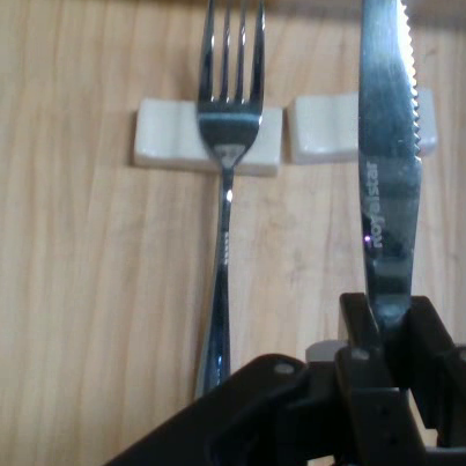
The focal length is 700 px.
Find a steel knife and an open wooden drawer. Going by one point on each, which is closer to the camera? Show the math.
Steel knife: at (386, 140), depth ≈ 17.3 cm
Open wooden drawer: at (27, 243), depth ≈ 35.0 cm
Comparison: 17.3 < 35.0
Closer: steel knife
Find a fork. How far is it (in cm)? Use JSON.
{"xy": [224, 163], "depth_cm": 34.6}
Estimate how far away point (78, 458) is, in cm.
33.1
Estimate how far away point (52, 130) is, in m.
0.362
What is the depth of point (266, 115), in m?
0.353
